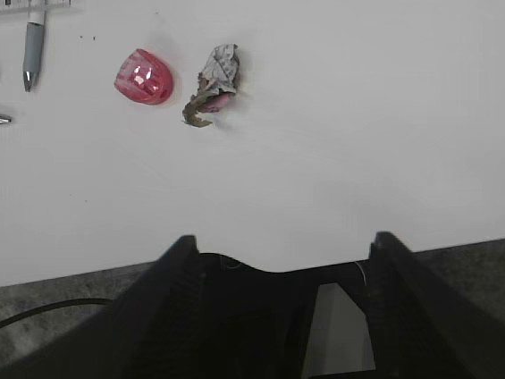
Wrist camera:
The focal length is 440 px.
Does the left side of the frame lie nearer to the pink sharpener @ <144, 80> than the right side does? yes
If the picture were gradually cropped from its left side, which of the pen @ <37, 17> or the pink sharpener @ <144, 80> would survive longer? the pink sharpener
